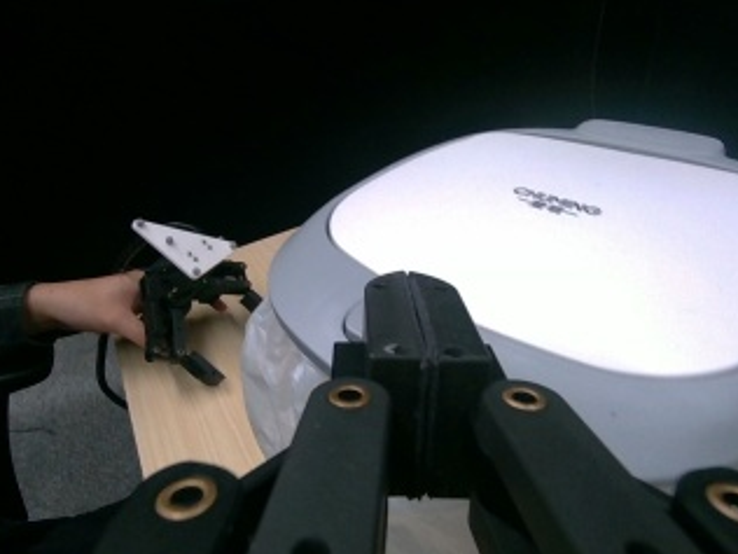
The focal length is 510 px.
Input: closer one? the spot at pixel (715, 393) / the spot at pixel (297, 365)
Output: The spot at pixel (715, 393)
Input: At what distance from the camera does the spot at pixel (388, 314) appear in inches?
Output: 4in
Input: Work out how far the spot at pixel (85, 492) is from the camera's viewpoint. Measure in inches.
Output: 44in
